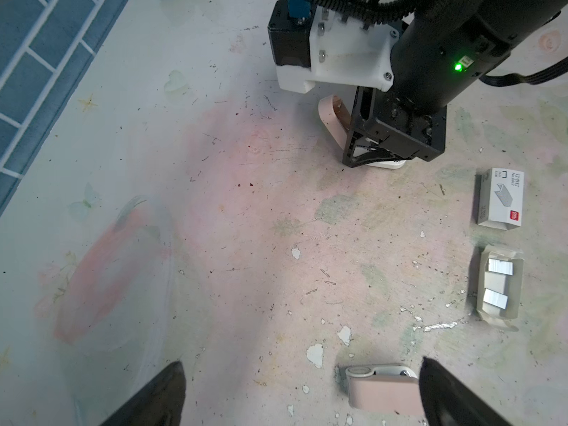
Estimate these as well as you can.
Starting from the centre of the picture, which direction leads toward the staples, left or right? Right.
Which vertical edge of the picture, left or right, is nearest to the staples? Right.
